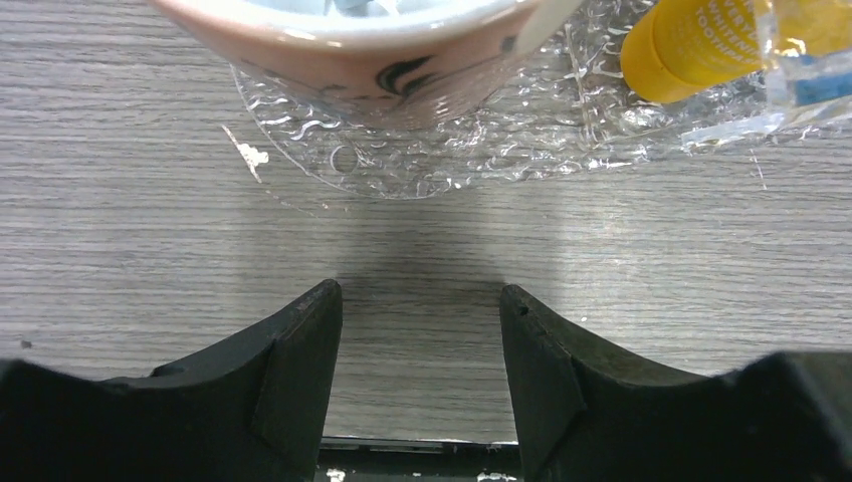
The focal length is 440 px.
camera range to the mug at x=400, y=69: 5.1 centimetres
